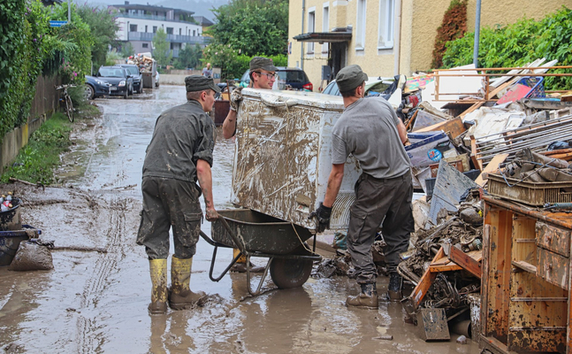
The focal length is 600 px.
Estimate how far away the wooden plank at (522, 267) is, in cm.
357.0
